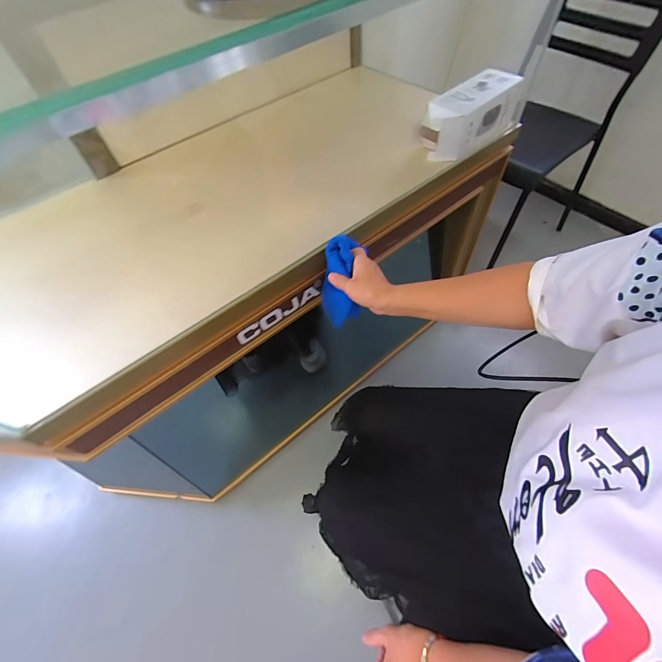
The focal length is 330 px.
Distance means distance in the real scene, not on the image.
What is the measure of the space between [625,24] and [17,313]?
4.974 feet

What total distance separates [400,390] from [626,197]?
1.142 metres

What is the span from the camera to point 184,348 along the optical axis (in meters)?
0.512

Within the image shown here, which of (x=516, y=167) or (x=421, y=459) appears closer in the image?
(x=421, y=459)

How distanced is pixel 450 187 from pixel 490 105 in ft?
0.472

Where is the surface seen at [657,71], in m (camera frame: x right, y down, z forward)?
(0.815, -0.647, 0.831)

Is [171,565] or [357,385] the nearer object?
[357,385]

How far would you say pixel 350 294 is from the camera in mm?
516

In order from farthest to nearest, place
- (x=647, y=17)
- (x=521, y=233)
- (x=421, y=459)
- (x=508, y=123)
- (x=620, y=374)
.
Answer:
1. (x=521, y=233)
2. (x=647, y=17)
3. (x=508, y=123)
4. (x=421, y=459)
5. (x=620, y=374)

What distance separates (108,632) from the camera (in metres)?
1.569

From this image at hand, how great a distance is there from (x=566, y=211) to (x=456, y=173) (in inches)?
36.17

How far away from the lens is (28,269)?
2.025ft

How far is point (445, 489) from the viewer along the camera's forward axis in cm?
48.8

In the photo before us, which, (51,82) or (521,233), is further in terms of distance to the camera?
(521,233)

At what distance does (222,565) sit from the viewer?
190.5 cm

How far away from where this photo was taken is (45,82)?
1.833 ft

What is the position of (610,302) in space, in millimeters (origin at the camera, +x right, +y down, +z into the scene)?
(240, -25, 286)

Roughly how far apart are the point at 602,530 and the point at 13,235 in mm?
899

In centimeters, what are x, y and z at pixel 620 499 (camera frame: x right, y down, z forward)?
(19.0, 11.1, 21.8)

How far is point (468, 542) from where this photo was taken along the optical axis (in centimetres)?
42.8

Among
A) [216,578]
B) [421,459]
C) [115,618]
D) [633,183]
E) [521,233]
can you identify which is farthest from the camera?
[216,578]

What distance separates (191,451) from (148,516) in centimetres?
121.2

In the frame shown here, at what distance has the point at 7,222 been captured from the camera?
600 millimetres
